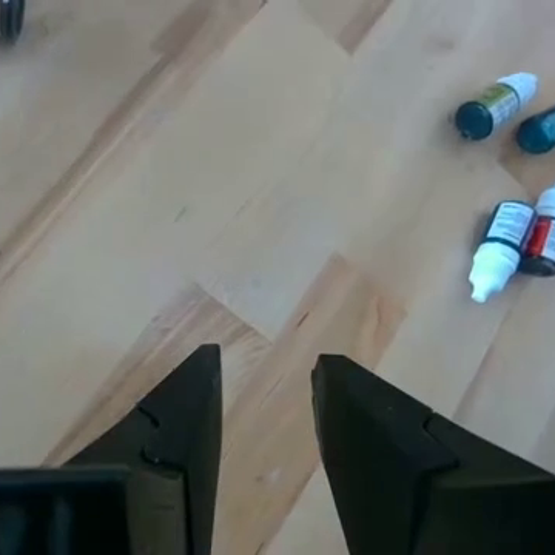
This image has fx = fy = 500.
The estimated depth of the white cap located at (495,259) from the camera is 21.6 cm.
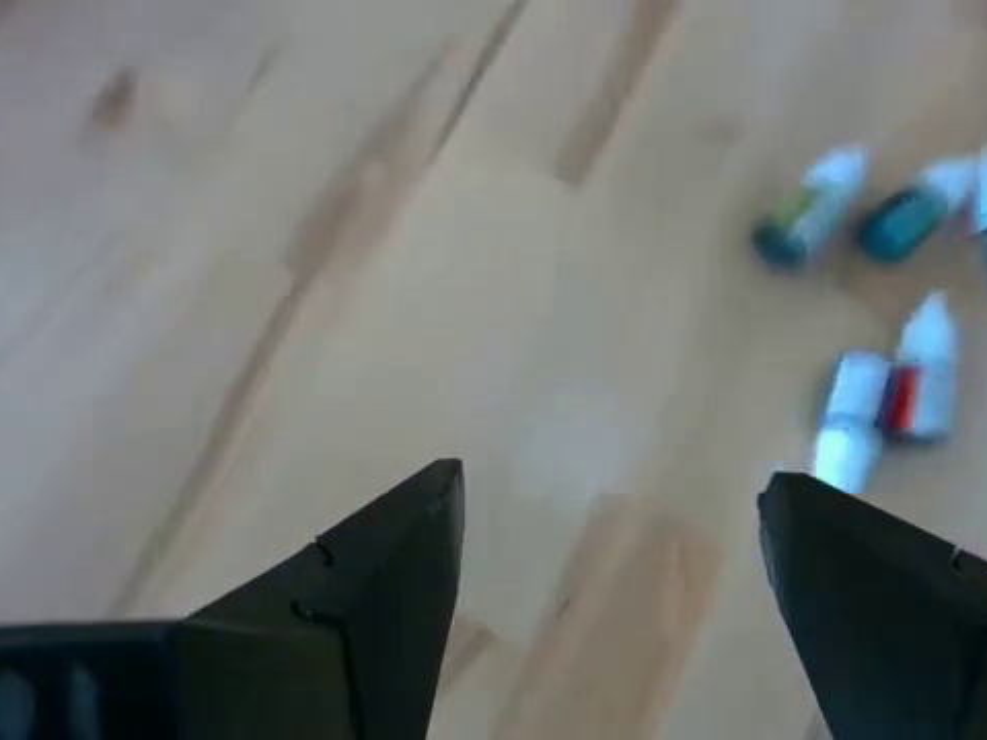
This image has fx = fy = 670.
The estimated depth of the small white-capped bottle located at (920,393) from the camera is 19.9 cm.
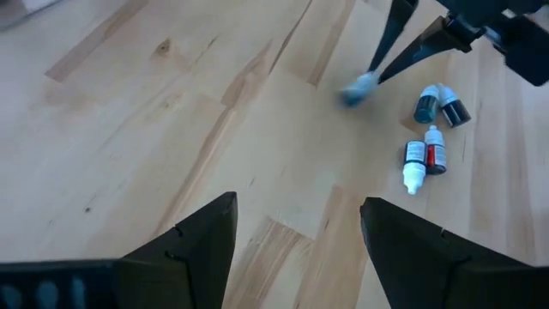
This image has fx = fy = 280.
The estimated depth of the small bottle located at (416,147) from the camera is 24.2 cm.
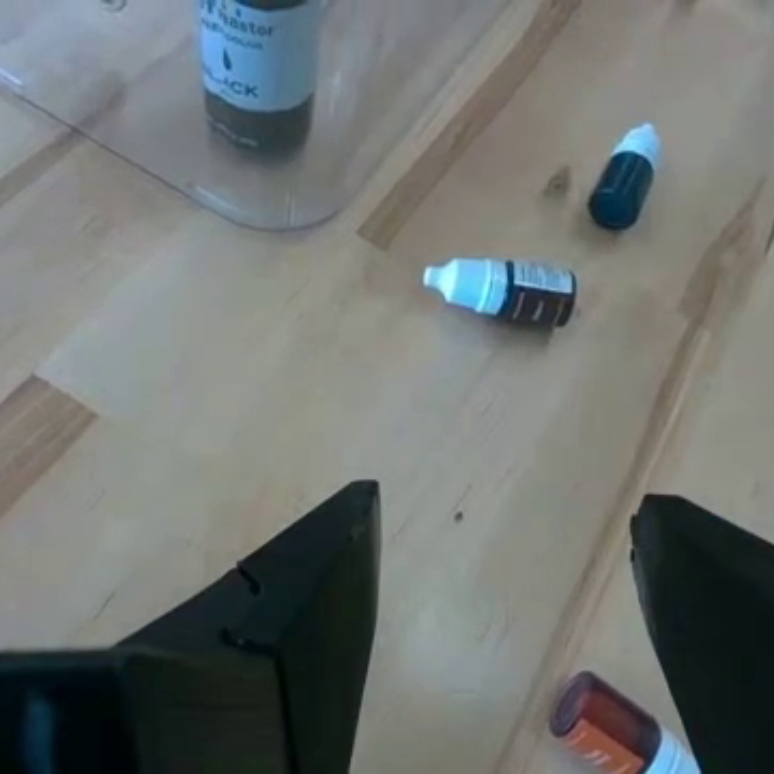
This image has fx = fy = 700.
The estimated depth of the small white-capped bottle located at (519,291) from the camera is 22.2 cm.
